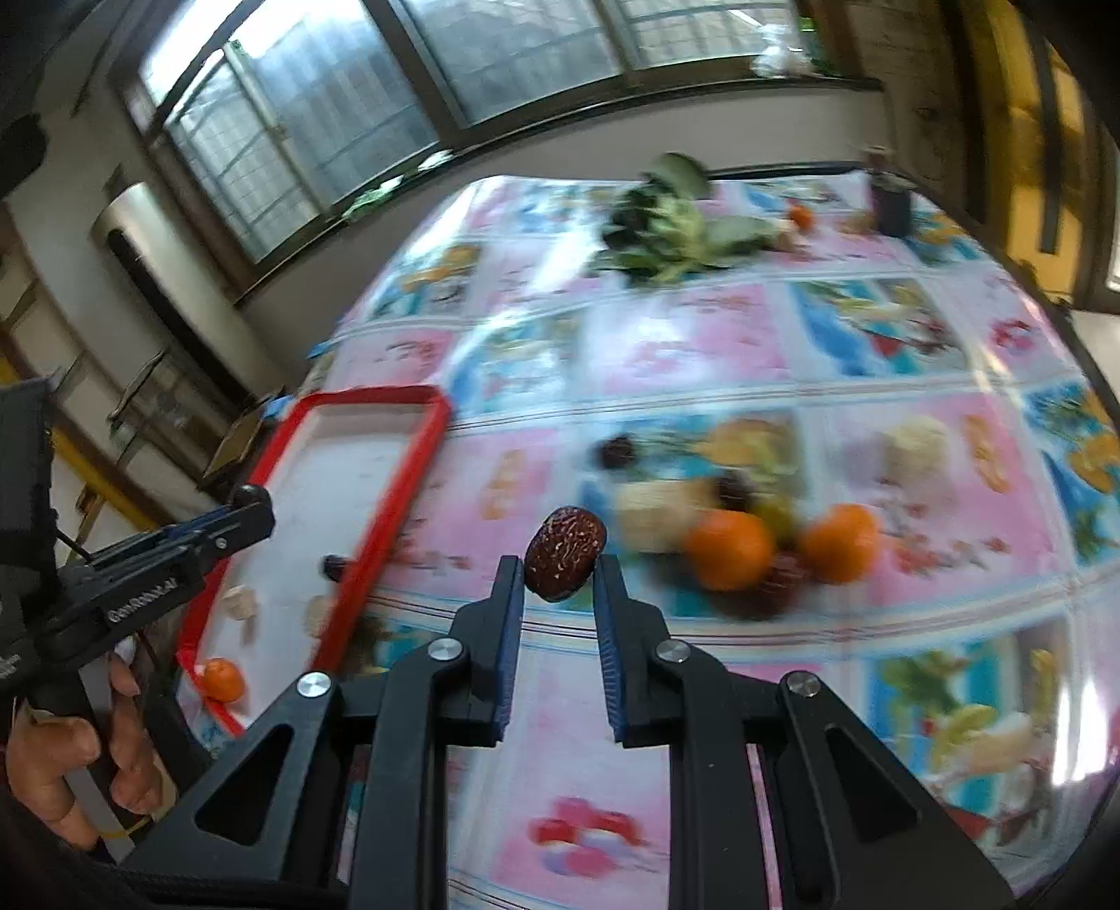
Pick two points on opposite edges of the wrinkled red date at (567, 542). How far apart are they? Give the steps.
Physical size ≈ 3.0 cm
Opposite edges: (541, 597), (585, 508)
Apparent size = √((585 - 541)² + (597 - 508)²) = 99 px
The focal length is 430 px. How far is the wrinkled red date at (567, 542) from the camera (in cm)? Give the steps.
Distance from the camera = focal length · physical size / apparent size = 430 · 3.0 / 99 = 13.0 cm
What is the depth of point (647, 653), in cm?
7.9
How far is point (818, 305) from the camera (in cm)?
26.9
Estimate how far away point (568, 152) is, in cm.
103.7
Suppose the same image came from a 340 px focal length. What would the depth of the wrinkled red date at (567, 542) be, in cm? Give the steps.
Distance from the camera = focal length · physical size / apparent size = 340 · 3.0 / 99 = 10.3 cm
